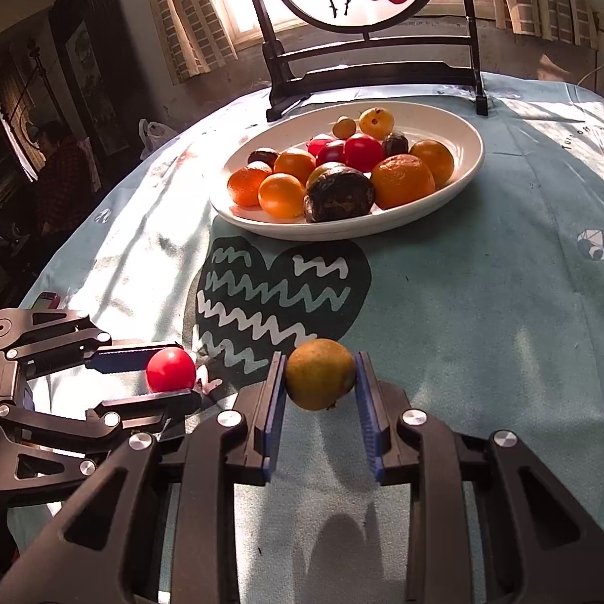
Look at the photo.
If the image were rotated 90 degrees clockwise, would the dark brown wrinkled fruit at (342,192) be above or below the red round fruit at (172,368)?
Answer:
below
A guess about which side of the red round fruit at (172,368) the dark brown wrinkled fruit at (342,192) is on turned out correct. Which side was guessed, left or right?
Answer:
right
